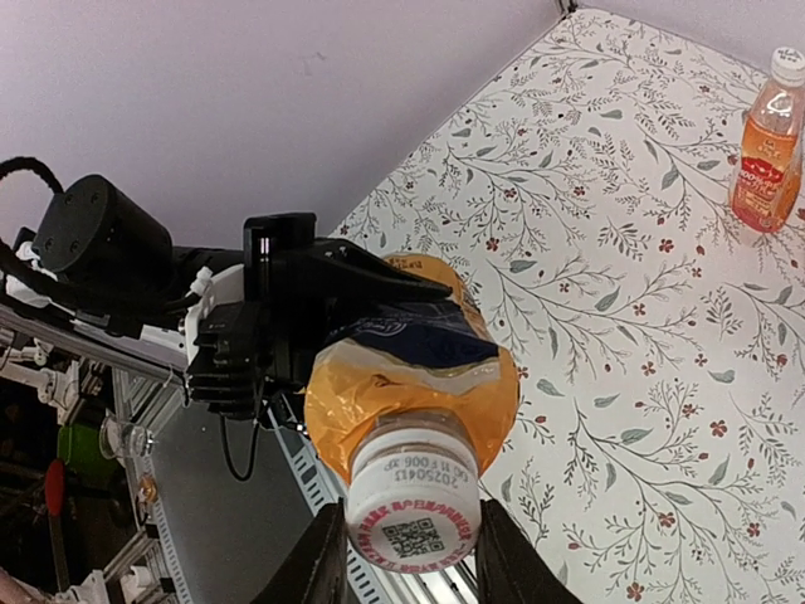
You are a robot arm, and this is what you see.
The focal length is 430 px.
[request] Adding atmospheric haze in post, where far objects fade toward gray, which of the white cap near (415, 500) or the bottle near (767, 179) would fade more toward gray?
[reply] the bottle
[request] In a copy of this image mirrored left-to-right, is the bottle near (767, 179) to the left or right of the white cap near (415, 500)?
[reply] left
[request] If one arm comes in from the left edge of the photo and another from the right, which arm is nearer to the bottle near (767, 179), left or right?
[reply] right
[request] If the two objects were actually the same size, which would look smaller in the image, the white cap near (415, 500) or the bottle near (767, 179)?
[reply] the bottle
